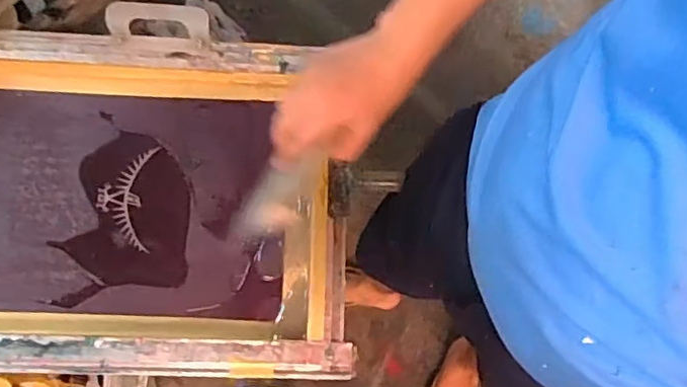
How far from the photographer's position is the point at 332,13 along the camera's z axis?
1.734m

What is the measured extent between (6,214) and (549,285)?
23.52 inches

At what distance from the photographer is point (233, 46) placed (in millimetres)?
731

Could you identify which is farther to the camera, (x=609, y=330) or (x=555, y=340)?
(x=555, y=340)

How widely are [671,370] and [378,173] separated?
16.86 inches

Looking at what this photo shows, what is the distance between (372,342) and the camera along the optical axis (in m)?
1.309

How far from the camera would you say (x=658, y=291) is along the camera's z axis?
0.288 metres

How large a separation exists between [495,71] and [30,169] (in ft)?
3.611

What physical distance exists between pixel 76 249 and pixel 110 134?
14.2 cm

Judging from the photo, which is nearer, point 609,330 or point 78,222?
point 609,330

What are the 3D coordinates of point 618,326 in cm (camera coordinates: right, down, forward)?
(14.3, 6.9, 30.9)

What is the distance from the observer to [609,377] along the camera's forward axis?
328 millimetres

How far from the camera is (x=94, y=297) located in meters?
0.654

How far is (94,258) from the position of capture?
666 mm

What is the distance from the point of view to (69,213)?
67.9 centimetres

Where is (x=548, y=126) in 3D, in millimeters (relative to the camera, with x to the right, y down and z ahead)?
(120, -39, 353)

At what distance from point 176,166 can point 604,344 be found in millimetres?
531

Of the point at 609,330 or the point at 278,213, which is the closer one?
the point at 609,330

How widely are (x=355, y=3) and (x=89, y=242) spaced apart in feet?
4.161

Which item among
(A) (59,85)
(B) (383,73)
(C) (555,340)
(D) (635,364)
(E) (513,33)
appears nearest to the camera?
(D) (635,364)

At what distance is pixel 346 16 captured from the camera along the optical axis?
1.748 m

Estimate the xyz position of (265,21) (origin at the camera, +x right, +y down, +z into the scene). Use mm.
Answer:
(-219, -479, 1703)

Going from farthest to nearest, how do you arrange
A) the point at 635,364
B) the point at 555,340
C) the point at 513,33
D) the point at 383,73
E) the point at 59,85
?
the point at 513,33
the point at 59,85
the point at 383,73
the point at 555,340
the point at 635,364
